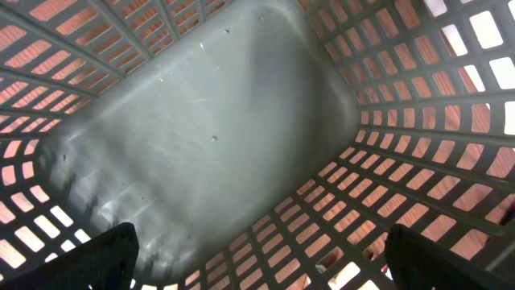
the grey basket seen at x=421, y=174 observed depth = 248 mm
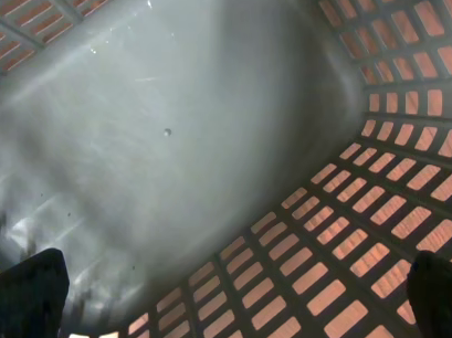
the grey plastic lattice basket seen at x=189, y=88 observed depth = 327 mm
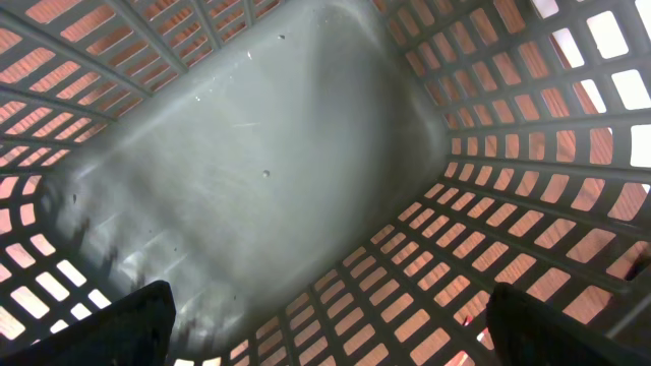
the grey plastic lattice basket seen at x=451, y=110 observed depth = 318 mm
